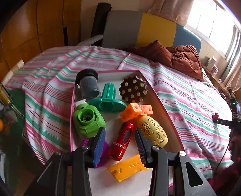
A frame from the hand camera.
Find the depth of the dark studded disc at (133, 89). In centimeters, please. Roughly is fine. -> 19 centimeters
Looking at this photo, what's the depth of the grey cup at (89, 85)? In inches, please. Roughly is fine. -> 7 inches
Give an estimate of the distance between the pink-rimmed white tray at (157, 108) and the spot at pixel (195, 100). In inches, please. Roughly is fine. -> 9 inches
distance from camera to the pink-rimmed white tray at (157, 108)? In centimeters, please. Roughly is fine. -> 21 centimeters
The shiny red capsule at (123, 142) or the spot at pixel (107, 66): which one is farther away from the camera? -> the spot at pixel (107, 66)
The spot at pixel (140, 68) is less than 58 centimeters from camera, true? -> yes
